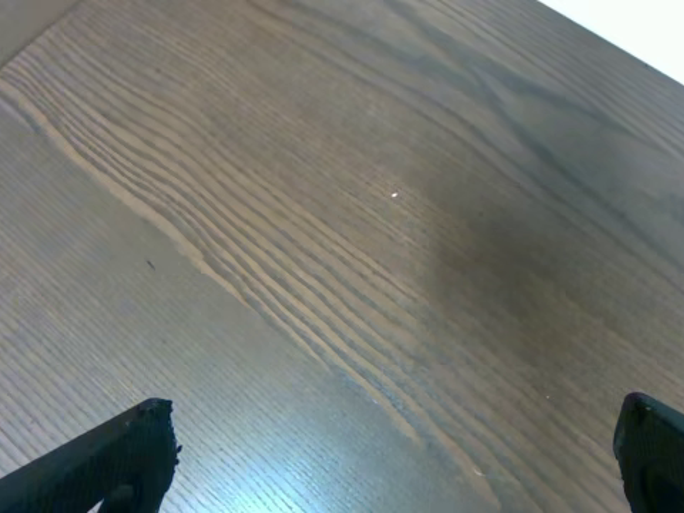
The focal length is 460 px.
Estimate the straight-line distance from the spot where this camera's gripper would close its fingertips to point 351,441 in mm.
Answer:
225

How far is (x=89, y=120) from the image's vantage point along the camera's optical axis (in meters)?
0.388

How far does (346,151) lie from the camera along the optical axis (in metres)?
0.361

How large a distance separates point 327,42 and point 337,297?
8.59 inches

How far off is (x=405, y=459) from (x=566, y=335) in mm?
138

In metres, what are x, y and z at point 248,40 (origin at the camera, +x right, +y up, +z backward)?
(-0.078, 0.182, -0.398)

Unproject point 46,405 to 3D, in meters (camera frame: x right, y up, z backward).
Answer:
(-0.197, -0.100, -0.328)

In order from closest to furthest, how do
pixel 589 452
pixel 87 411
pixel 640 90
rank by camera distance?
1. pixel 589 452
2. pixel 87 411
3. pixel 640 90

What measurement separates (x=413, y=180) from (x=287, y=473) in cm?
22.3

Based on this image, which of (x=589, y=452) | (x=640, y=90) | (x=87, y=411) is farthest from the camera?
(x=640, y=90)

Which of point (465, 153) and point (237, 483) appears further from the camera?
point (465, 153)

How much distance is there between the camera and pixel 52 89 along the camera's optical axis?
0.400m

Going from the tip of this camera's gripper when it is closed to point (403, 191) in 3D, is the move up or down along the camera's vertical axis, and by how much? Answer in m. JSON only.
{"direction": "up", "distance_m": 0.083}

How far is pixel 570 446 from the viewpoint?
288mm

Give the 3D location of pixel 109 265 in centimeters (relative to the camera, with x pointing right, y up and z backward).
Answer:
(-16.8, -0.7, -35.2)

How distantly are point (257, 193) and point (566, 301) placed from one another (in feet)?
0.788

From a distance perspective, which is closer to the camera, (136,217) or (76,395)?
(76,395)

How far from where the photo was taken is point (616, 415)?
290 mm

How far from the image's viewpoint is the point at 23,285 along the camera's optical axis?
13.93 inches

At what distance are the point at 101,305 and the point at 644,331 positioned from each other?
384mm

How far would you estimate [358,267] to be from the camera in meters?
0.334

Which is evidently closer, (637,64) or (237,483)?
(237,483)

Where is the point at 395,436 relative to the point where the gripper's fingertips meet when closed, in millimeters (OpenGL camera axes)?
(27, -84, -206)

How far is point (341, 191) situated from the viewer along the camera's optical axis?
0.352m

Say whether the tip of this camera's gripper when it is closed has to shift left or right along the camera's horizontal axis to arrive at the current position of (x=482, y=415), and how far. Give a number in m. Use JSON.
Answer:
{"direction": "right", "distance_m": 0.085}

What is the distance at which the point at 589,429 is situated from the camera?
0.289 metres

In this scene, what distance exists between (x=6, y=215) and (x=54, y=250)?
0.164 feet
